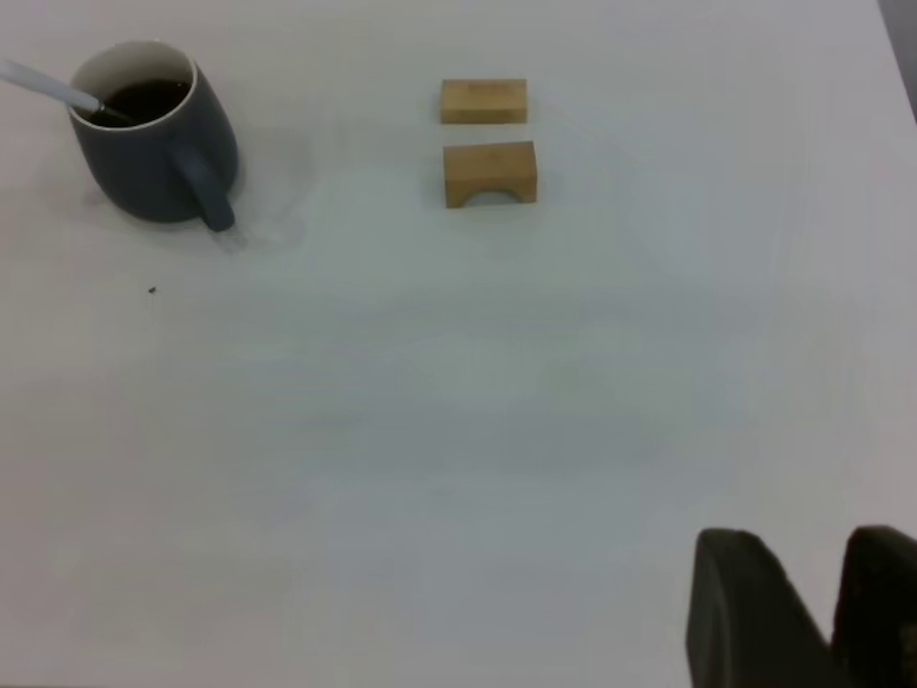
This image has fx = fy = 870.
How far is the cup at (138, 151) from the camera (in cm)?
55.2
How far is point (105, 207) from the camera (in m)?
0.595
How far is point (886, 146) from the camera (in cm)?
62.5
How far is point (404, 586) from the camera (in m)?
0.471
